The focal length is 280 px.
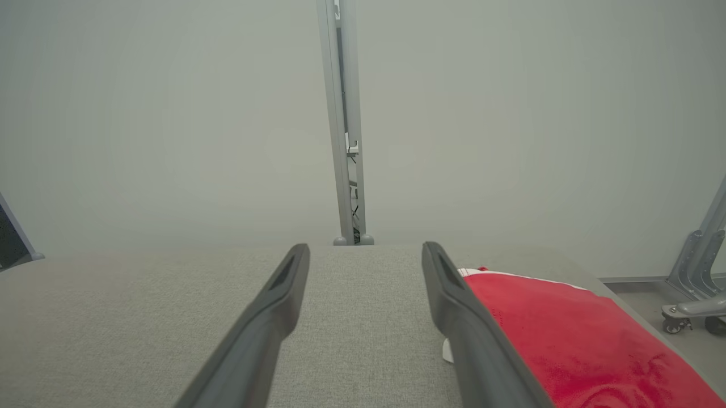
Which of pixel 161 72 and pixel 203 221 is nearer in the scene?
pixel 161 72

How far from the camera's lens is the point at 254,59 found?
2.033 ft

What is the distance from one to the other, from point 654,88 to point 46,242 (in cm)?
170.0

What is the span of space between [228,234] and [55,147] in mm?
489

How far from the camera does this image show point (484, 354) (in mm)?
63

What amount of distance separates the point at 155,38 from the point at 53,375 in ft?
2.223

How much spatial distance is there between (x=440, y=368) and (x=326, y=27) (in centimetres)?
67.0

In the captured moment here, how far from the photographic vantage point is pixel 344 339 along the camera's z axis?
0.954ft

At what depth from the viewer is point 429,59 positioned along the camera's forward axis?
612 millimetres

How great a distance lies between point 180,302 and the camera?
0.360 meters

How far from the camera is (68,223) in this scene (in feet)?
2.603

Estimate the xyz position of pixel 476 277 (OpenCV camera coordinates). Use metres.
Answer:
(0.109, 0.049, 0.264)

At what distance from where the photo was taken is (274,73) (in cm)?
63.2

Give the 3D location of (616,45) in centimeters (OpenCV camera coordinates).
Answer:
(55.4, -39.2, 57.3)

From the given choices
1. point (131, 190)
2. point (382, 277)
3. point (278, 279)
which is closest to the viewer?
point (278, 279)

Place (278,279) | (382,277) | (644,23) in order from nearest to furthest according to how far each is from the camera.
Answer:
(278,279) → (382,277) → (644,23)

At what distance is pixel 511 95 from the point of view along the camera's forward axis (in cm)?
63.1

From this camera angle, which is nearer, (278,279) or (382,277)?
(278,279)

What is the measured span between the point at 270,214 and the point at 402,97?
457 mm

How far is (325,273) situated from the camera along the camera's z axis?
16.04 inches

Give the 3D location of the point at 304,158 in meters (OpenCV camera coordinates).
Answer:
(-0.145, -0.173, 0.712)

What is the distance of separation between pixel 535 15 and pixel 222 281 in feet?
2.570
